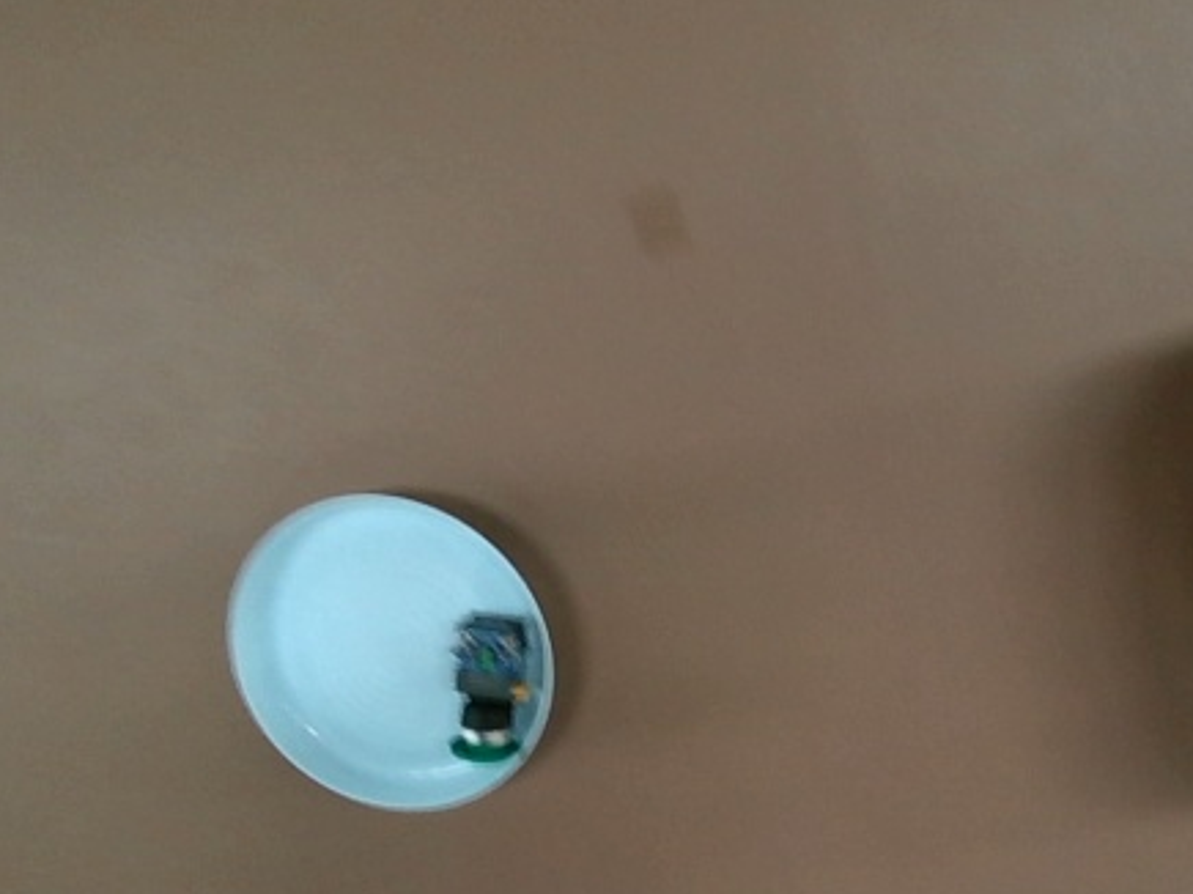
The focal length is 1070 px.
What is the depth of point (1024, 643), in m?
0.566
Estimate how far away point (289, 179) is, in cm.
54.1
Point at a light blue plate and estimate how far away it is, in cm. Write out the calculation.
Location: (352, 599)
Opposite edges: (270, 530), (512, 773)
Size in pixels = sqrt((512 - 270)^2 + (773 - 530)^2) = 343 px
True size ≈ 18.9 cm
Distance from the camera = focal length * true size / size in pixels = 1070 * 18.9 / 343 = 59.0 cm
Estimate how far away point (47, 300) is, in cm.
57.4
